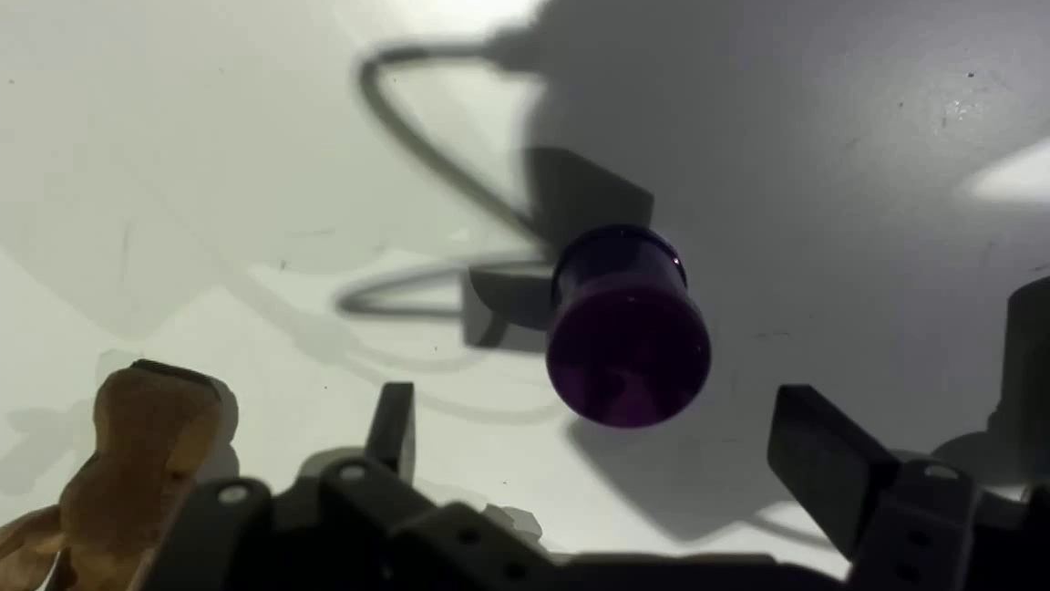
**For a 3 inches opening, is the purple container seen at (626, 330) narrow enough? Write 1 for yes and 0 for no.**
1

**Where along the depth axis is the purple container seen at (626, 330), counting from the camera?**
18.1 centimeters

